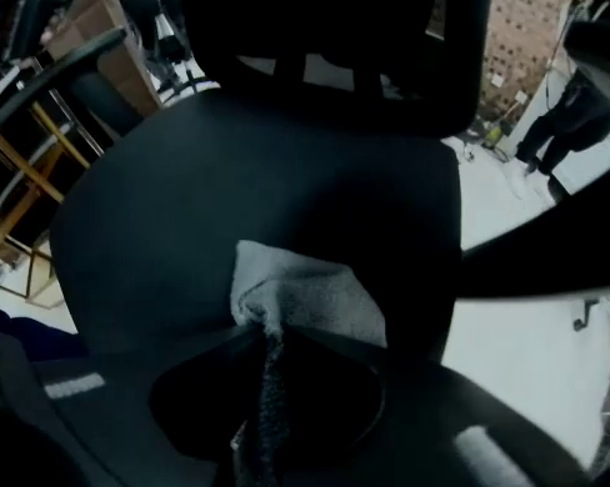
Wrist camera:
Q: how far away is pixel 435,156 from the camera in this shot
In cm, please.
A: The camera is 19.9 cm from pixel 435,156.
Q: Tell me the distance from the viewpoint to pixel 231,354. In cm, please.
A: Roughly 7.6 cm from the viewpoint.
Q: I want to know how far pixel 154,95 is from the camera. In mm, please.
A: 471 mm or so.
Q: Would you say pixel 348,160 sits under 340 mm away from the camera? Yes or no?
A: yes
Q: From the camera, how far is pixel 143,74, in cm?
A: About 38.0 cm from the camera.
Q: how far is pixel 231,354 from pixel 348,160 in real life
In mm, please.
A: Close to 197 mm.
